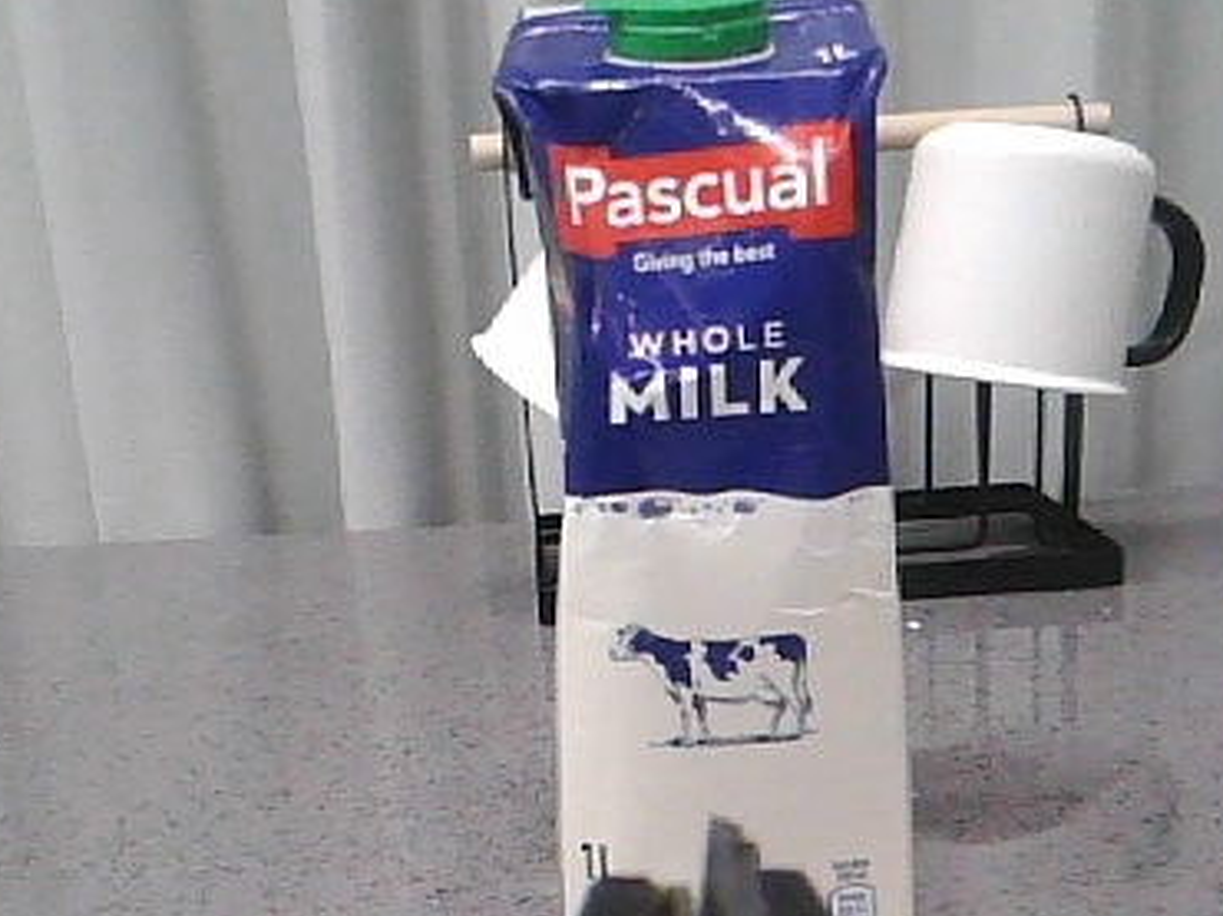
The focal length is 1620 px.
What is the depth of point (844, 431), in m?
0.306
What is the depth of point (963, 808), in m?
0.436
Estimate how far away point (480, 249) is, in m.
0.770
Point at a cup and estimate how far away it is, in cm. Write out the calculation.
Position in the image: (1026, 216)
Endpoints: (1031, 384), (1065, 132)
Size in the image = √((1065 - 1031)² + (384 - 132)²) = 254 px
Physical size ≈ 8.6 cm
Depth = focal length · physical size / size in the image = 1620 · 8.6 / 254 = 54.9 cm
